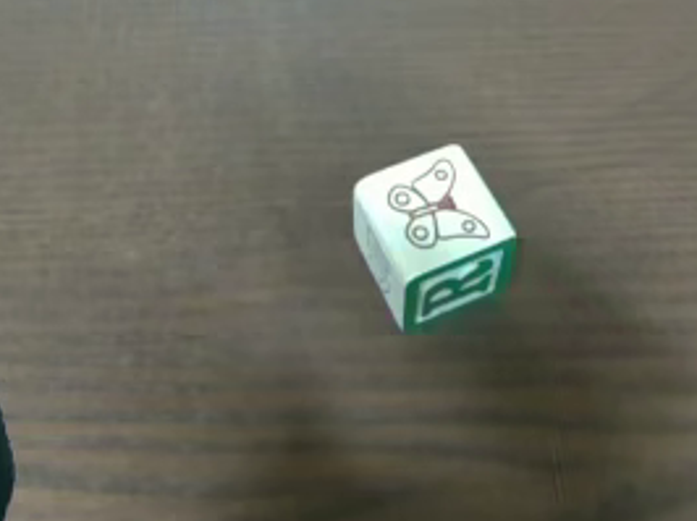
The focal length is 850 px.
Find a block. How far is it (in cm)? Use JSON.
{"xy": [433, 231], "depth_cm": 19.9}
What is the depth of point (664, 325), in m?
0.22
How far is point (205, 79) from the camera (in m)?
0.27
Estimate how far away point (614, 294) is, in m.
0.22
